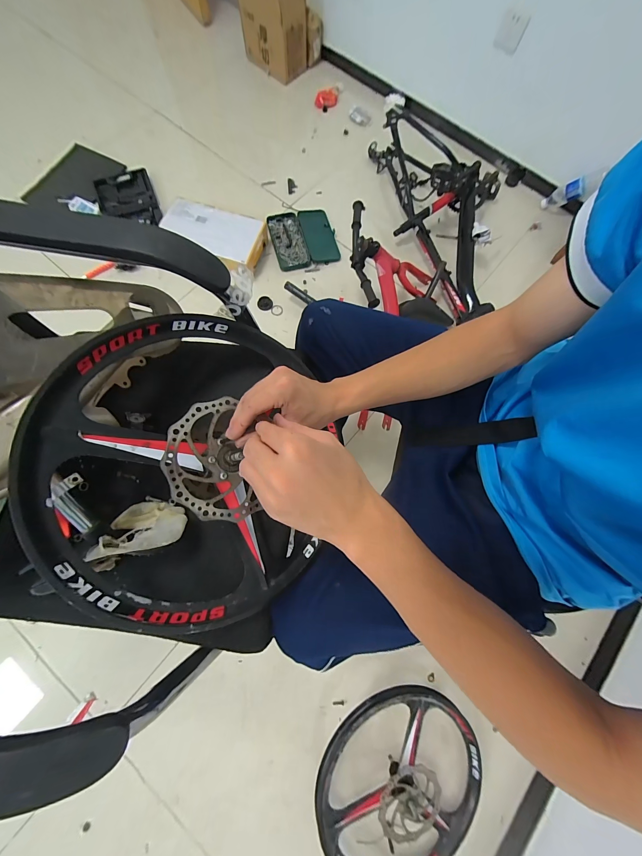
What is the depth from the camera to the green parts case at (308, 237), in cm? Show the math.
Edge pixels: (272, 245), (334, 233)
Actual size across the view ≈ 24.9 cm
Apparent size = sqrt((334 - 272)^2 + (245 - 233)^2) = 63 px
Focal length ≈ 290 px
Distance from the camera = focal length * actual size / apparent size = 290 * 24.9 / 63 = 114.6 cm
